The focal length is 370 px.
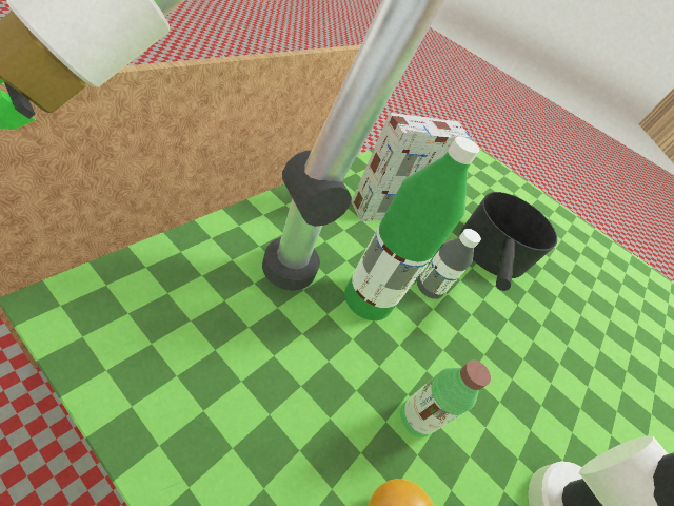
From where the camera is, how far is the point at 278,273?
22.62 inches

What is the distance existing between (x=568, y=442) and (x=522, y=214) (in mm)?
472

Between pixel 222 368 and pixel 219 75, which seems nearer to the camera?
pixel 222 368

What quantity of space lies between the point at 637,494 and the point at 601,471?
0.106ft

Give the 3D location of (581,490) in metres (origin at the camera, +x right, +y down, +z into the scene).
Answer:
(0.298, 0.289, 0.453)

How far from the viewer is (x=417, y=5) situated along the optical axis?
337 mm

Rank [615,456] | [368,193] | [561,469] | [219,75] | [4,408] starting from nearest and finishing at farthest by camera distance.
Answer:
[615,456] < [561,469] < [368,193] < [219,75] < [4,408]

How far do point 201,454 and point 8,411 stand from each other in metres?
0.840

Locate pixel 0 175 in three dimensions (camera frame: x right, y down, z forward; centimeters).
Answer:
(-55.9, -12.9, 61.9)

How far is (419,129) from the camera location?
64.1 cm

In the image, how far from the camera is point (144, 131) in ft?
2.490

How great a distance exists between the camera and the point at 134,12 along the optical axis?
26.6cm

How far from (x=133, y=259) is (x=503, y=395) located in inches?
23.93

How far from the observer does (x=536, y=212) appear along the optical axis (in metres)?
0.825

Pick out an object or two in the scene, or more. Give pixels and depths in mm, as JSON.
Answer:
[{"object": "bottle", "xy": [443, 399], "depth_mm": 434}, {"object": "box", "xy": [400, 159], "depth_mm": 663}]

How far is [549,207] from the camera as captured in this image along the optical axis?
105.4cm

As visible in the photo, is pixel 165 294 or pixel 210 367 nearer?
pixel 210 367

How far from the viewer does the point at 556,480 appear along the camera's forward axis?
1.602 ft
